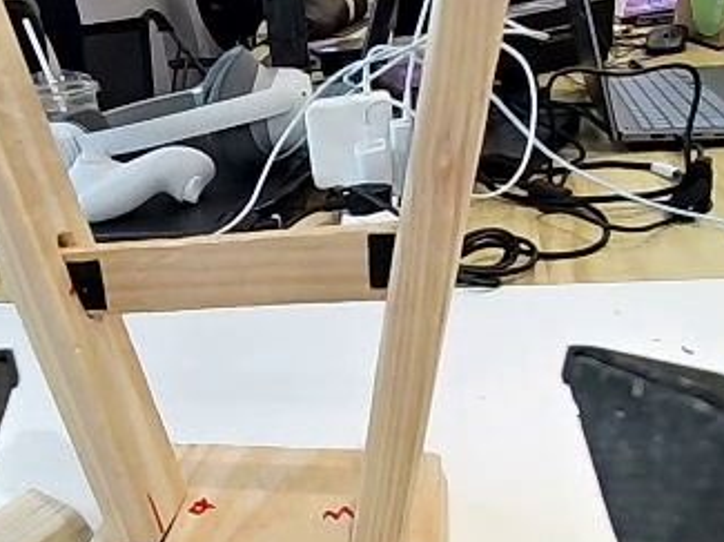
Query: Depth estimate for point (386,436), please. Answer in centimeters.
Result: The camera sees point (386,436) at a depth of 21.8 cm.
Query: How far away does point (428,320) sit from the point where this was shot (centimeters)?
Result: Point (428,320) sits 20.7 cm from the camera.
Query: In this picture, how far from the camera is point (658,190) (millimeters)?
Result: Point (658,190) is at a depth of 597 mm.
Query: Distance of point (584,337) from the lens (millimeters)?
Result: Point (584,337) sits 404 mm from the camera.
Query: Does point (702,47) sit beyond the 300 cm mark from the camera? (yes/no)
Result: no
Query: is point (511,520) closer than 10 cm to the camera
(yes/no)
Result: no
